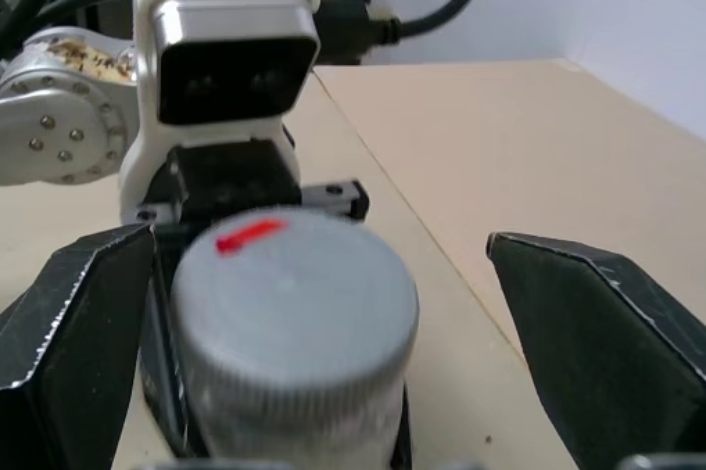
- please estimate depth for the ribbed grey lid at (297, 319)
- 10.0 cm
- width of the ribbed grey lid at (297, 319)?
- 4.6 cm
